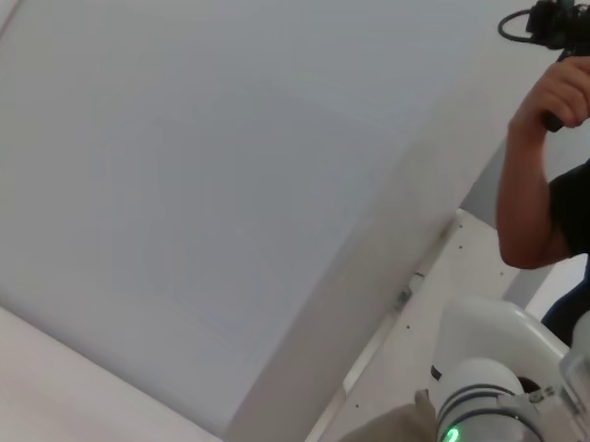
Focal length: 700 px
Query: What's the camera depth reading for the point at <221, 155> (cm)?
Result: 67.1
Query: Give me the range from the camera to the point at <422, 47>. Give it in cm.
Result: 64.6
Query: Does the camera see the point at <237, 345> at a greater distance than the point at <476, 125>? (Y/N)
Result: N
Query: What is the depth value of the point at <395, 262> (cm)?
Result: 140.2
